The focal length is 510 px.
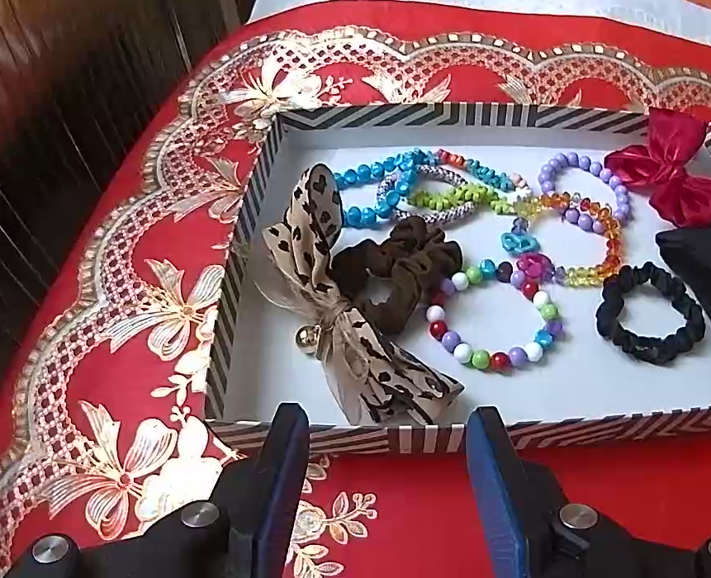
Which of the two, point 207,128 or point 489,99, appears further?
point 207,128

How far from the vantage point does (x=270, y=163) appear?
320 mm

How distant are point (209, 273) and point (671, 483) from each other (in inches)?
11.02

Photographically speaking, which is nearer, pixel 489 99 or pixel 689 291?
pixel 689 291

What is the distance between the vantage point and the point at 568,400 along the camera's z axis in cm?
22.9

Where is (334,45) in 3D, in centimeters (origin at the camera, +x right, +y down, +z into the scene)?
(-2.0, -21.5, 41.3)

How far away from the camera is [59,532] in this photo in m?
0.213

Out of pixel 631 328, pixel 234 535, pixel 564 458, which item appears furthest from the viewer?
pixel 631 328

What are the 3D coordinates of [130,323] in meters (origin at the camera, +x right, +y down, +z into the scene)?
(-0.135, 0.020, 0.285)

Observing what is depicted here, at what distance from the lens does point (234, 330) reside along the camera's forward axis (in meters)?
0.246

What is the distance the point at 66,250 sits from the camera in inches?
18.76

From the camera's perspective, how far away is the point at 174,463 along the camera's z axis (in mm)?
230

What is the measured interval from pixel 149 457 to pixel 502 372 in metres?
0.182

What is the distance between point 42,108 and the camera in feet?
1.342

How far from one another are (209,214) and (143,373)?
0.122 meters

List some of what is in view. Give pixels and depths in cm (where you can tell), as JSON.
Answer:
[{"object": "leopard bow", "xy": [347, 323], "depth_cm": 24.5}, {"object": "black scrunchie", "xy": [648, 315], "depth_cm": 25.2}, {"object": "red bow", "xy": [673, 170], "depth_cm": 28.2}, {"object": "multicolour bead bracelet", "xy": [495, 310]}, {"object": "shallow striped-edge white tray", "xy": [557, 434], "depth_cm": 19.6}, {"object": "brown scrunchie", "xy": [396, 273], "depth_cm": 25.8}]

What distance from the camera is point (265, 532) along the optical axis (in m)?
0.078

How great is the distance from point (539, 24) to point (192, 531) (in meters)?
0.460
